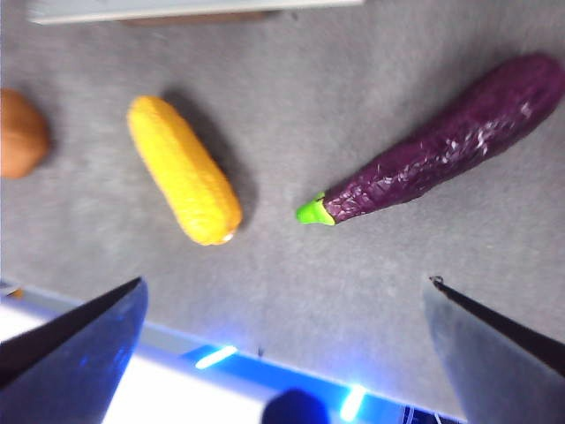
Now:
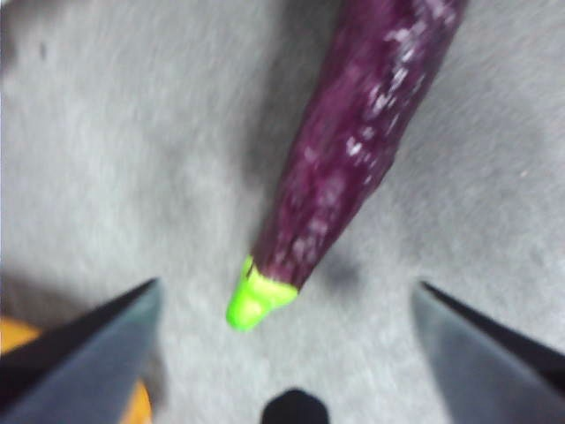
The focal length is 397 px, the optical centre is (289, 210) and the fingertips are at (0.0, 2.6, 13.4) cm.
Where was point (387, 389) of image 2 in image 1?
[347, 295]
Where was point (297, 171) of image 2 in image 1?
[368, 171]
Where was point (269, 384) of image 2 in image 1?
[295, 255]
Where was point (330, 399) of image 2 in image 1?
[317, 281]
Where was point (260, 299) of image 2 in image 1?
[315, 214]
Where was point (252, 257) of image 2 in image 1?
[324, 193]
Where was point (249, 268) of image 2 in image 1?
[320, 198]
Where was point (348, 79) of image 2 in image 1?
[419, 146]
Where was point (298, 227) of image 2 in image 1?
[355, 194]
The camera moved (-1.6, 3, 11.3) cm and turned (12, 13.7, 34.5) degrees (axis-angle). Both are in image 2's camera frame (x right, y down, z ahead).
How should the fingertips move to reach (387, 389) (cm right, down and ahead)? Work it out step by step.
Same point in image 1: (347, 295)
Lens distortion: small
With the camera's turn undone = (347, 295) rotated by (-12, -13.7, -34.5) degrees = (322, 357)
Disparity in x = 322 - 387 = -65 px
Pixels from centre = 322 - 289 = 33 px
Depth = (focal length * move right - pixels from centre * move ahead) / disparity = (397 * (-1.6) - 33 * 11.3) / (-65) = (-635.2 - 372.9) / (-65) = -1008.1 / (-65) = 15.5 cm
Right of the camera = (x - centre x) * depth / focal length = (387 - 289) * 15.5 / 397 = 3.8 cm
Down from the camera = (y - centre y) * depth / focal length = (389 - 210) * 15.5 / 397 = 7.0 cm
From the fingertips = (right, down, depth) - fingertips = (3.8, 7.0, 15.5) - (0.0, 2.6, 13.4) = (3.8, 4.4, 2.1) cm
Is that point where the fingertips would close? no
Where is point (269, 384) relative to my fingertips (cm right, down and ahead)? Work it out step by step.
Same point in image 1: (295, 255)
Lens distortion: small
With the camera's turn undone = (295, 255) rotated by (-12, -13.7, -34.5) degrees = (254, 356)
Disparity in y = 356 - 384 = -28 px
Pixels from centre = 356 - 210 = 146 px
Depth = (focal length * move down - pixels from centre * move ahead) / disparity = (397 * 3 - 146 * 11.3) / (-28) = (1191 - 1649.8) / (-28) = -458.8 / (-28) = 16.4 cm
Right of the camera = (x - centre x) * depth / focal length = (269 - 289) * 16.4 / 397 = -0.8 cm
Down from the camera = (y - centre y) * depth / focal length = (384 - 210) * 16.4 / 397 = 7.2 cm
From the fingertips = (right, down, depth) - fingertips = (-0.8, 7.2, 16.4) - (0.0, 2.6, 13.4) = (-0.8, 4.6, 3.0) cm
Is that point where the fingertips would close? no
